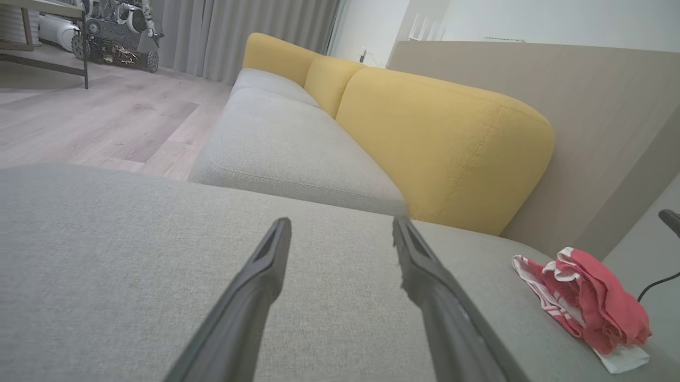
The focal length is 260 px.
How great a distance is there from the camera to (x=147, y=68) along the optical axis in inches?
98.45

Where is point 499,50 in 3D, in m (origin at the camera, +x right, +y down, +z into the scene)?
(0.608, -0.579, 0.962)

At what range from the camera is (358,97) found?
1327mm

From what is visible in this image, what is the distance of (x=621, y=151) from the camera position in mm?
594

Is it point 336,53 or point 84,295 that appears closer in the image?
point 84,295

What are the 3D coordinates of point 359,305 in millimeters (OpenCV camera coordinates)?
(20, 107, 268)

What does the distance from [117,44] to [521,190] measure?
3.35 metres

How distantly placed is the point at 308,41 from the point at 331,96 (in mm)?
2083

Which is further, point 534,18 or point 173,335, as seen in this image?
point 534,18

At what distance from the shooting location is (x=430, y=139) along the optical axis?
0.77m

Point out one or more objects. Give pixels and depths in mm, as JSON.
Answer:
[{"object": "garment", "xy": [590, 297], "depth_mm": 316}]

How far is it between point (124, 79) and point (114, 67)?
0.46 meters

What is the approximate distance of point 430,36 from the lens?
169.2cm

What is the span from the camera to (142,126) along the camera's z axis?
4.524 feet

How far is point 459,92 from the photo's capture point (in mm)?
743

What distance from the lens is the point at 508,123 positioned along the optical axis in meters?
0.62

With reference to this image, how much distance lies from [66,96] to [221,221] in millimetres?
1873

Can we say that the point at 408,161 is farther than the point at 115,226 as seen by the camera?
Yes
